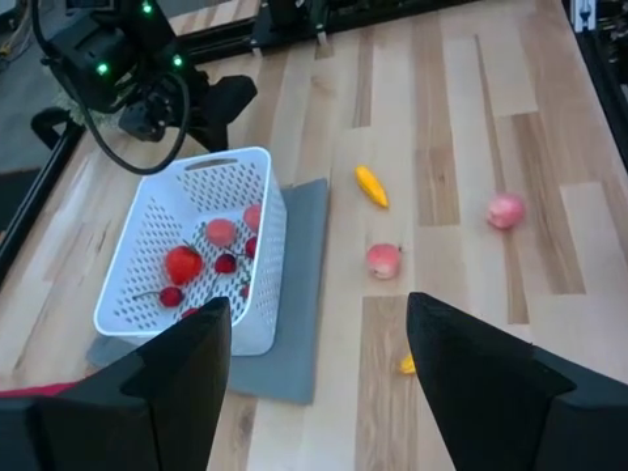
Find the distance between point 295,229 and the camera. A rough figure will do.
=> about 45 cm
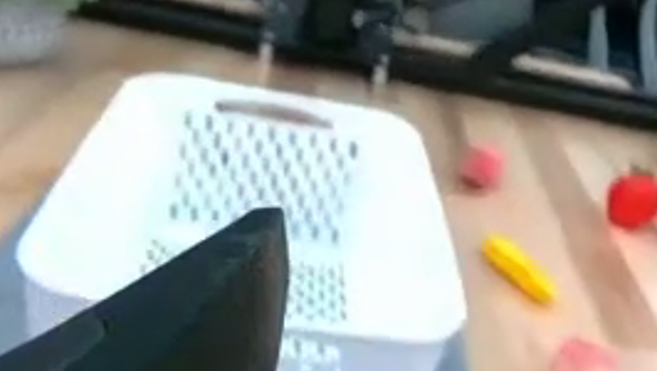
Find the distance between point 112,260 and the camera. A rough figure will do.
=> about 39 cm
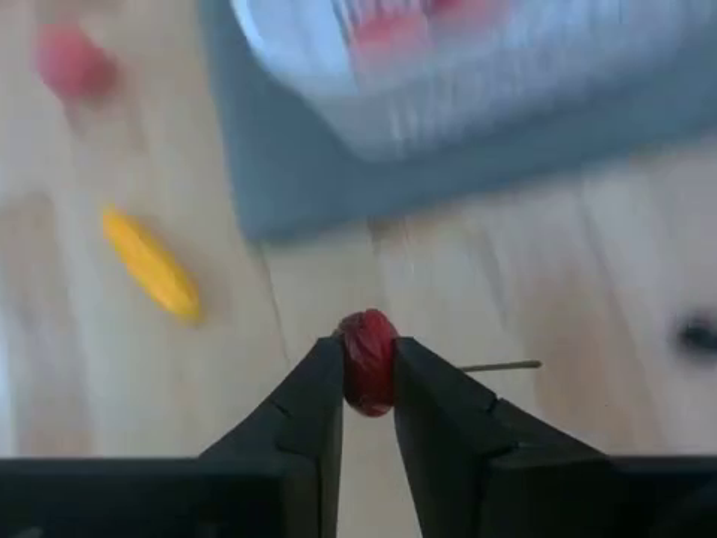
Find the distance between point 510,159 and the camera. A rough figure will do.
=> about 18 cm
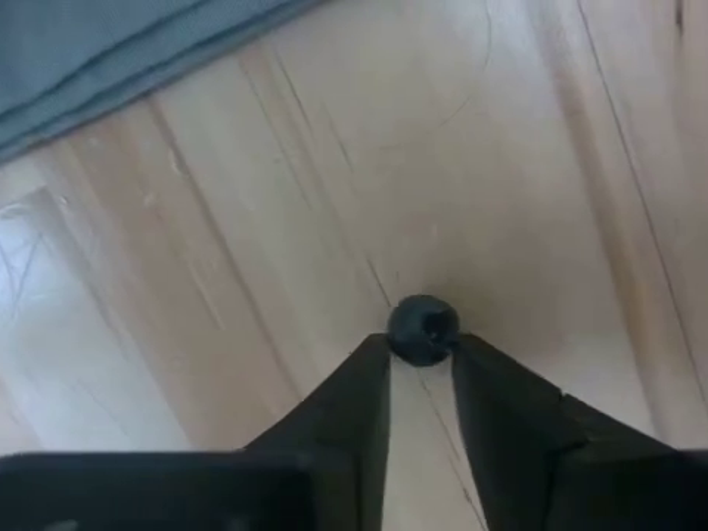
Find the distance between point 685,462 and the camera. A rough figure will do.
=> about 4 cm
